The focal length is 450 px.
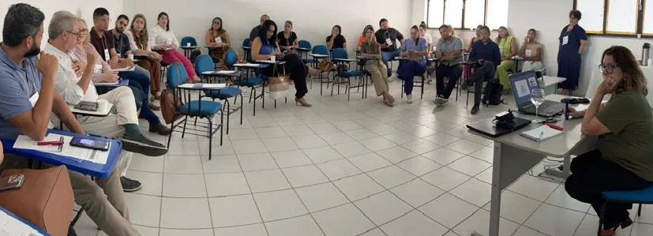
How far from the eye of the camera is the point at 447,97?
22.9ft

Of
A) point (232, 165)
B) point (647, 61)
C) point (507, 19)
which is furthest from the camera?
point (507, 19)

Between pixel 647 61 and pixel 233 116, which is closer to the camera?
pixel 233 116

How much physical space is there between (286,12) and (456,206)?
293 inches

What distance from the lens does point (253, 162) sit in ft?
13.1

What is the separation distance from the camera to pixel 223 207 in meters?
3.05

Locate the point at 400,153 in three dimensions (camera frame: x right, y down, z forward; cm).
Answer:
(72, 34, 438)

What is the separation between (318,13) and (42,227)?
359 inches

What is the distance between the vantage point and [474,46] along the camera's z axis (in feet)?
23.9

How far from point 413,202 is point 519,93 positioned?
1044 mm

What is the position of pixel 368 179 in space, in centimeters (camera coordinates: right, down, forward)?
(34, 49, 364)

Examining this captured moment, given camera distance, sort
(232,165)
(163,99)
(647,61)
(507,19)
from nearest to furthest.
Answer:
(232,165)
(163,99)
(647,61)
(507,19)

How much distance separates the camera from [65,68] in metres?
2.98

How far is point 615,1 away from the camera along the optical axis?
761cm

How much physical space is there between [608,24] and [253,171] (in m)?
7.05

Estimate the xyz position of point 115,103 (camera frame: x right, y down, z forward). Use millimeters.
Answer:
(-1581, -115, 3383)

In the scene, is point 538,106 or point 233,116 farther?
point 233,116

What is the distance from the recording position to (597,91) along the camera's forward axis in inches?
100

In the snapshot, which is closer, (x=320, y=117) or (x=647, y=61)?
(x=320, y=117)

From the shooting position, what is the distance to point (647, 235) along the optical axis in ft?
9.07

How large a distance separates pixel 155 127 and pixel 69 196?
3.27m

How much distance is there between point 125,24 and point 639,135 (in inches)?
210

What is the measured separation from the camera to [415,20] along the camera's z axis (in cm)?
1139
